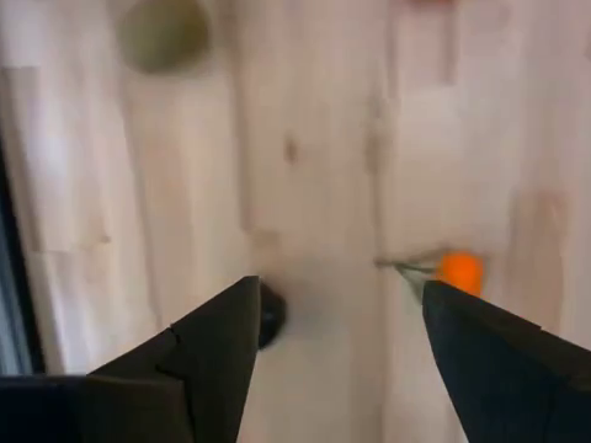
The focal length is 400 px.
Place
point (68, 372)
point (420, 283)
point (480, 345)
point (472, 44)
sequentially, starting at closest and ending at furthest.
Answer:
point (480, 345) → point (472, 44) → point (420, 283) → point (68, 372)

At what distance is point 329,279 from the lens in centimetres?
34.2

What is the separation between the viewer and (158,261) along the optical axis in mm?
371

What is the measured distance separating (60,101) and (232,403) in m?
0.368

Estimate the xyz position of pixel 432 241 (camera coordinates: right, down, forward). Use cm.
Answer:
(11.1, 1.6, 31.8)

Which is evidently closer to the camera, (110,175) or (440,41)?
(440,41)

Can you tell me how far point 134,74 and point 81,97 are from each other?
0.056 metres

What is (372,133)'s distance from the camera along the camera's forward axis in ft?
1.019

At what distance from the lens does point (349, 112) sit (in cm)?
31.1

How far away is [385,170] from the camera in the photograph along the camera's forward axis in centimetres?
31.4

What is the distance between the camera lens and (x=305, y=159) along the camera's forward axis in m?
0.325

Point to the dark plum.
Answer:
(267, 316)

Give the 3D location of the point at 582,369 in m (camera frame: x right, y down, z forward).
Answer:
(0.044, 0.023, 0.059)

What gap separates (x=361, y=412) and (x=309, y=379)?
0.056 meters

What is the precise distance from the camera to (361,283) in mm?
336

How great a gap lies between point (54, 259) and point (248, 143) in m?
0.229

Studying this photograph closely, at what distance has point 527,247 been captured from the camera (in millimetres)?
304

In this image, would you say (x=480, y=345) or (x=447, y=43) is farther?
(x=447, y=43)
